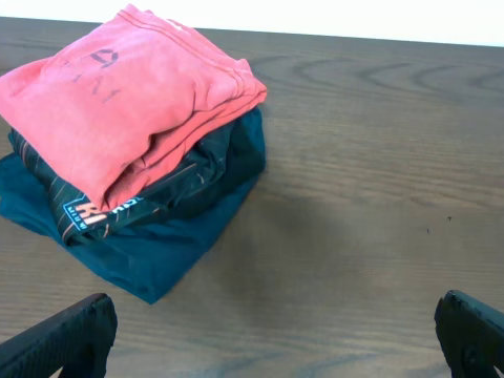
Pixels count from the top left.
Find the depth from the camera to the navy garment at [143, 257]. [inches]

13.2 inches

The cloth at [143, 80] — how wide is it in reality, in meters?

0.206 meters

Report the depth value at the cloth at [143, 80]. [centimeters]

32.5 centimeters

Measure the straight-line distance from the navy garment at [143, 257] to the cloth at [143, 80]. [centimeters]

17.2 centimeters

